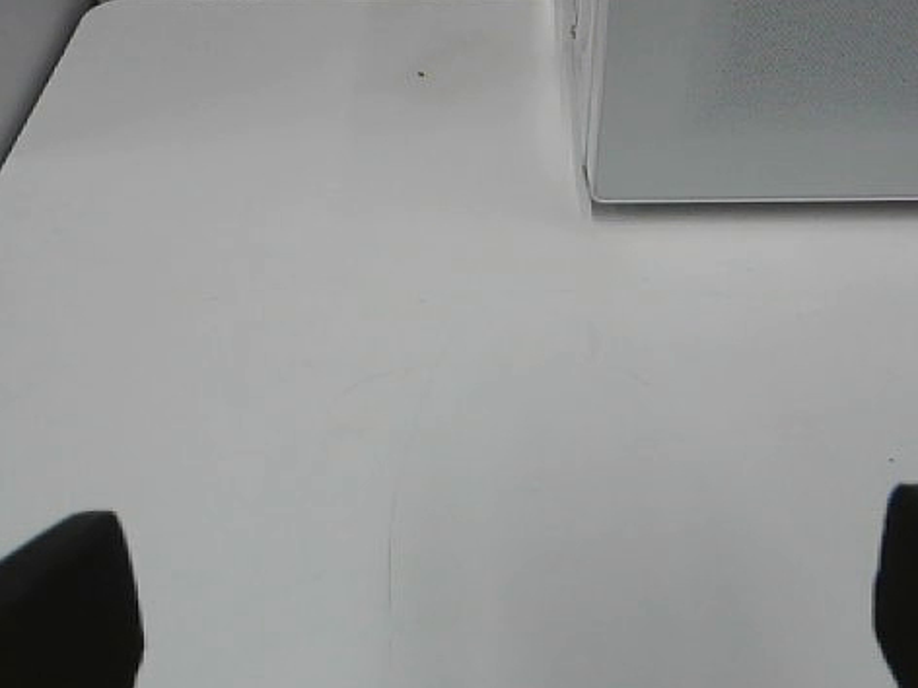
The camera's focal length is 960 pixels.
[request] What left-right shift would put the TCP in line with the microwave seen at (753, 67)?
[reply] right: 123 millimeters
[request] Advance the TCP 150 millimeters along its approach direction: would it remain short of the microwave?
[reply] yes
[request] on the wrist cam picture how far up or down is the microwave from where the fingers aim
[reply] up: 38 millimeters
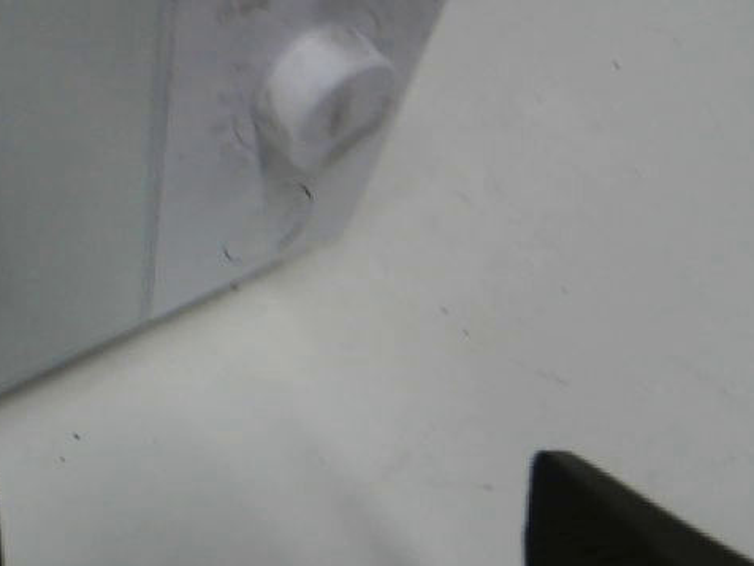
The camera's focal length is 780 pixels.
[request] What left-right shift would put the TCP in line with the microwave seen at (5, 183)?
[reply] left: 60 millimeters
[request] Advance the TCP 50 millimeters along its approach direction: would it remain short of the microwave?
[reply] yes
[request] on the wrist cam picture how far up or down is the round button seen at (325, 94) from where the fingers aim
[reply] up: 61 millimeters
